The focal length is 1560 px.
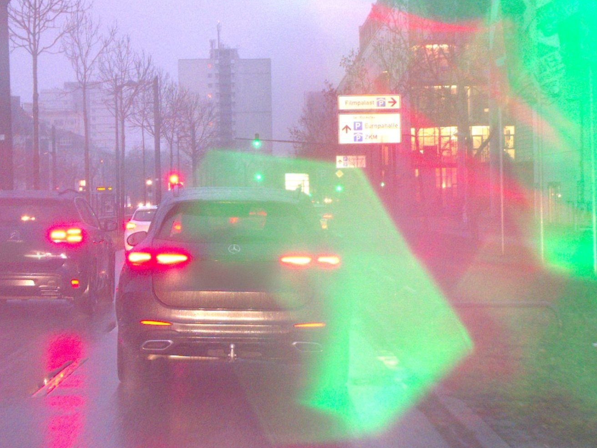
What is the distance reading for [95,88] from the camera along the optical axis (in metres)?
54.5

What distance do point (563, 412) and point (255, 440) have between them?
2.26 meters

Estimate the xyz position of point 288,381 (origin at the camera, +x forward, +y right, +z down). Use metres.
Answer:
(11.49, -0.07, 1.15)

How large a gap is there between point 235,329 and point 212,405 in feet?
1.91

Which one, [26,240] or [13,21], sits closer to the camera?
[26,240]

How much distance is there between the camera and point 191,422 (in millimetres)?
11430

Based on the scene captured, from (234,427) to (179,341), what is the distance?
2.43 feet

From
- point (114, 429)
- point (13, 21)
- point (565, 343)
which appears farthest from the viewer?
point (13, 21)

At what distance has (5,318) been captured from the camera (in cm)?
1930

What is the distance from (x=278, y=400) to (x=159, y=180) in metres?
1.84

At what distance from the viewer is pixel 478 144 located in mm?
48913

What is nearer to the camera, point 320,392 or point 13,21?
point 320,392

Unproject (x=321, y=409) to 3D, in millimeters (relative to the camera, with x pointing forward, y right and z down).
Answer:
(11541, 172, 1360)

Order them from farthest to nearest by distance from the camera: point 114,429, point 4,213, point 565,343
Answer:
point 4,213 > point 565,343 > point 114,429

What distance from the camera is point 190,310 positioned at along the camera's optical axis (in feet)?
37.9

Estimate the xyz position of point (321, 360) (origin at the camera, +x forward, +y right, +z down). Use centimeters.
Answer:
(1150, 17, 100)

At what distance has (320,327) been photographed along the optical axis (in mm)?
11524

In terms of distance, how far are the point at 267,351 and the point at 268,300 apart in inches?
14.9

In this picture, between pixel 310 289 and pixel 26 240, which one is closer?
pixel 310 289

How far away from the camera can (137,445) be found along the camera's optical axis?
448 inches

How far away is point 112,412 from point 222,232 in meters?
1.53

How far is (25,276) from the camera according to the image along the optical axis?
19250mm

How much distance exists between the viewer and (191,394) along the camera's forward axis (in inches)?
451
